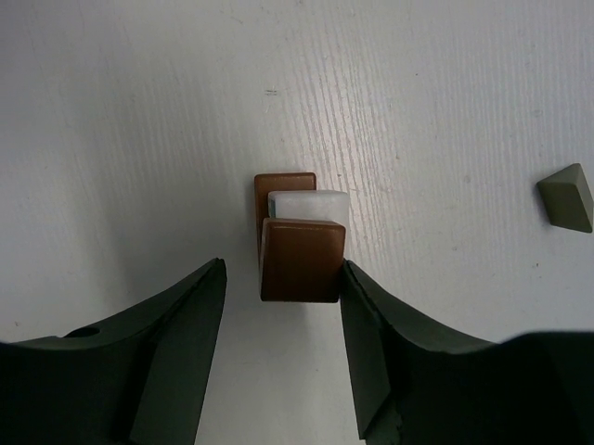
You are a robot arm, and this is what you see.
Q1. Measure how far the surface at (425, 192) and the surface at (496, 275) are from each other. Use centimeters. Answer in JSON.
A1. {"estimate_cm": 6.9}

Q2. Along the viewing direction, how far away is the surface at (296, 299)? Use centimeters. Answer in JSON.
A2. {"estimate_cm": 14.3}

Q3. In terms of distance to the camera, which is greater: the surface at (336, 400) or the surface at (289, 215)? Answer in JSON.
A3. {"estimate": "surface at (336, 400)"}

Q4. What's the as-the-crow-flies distance from the surface at (336, 400) to the surface at (527, 66)? Use centimeters. Answer in JSON.
A4. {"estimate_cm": 22.6}

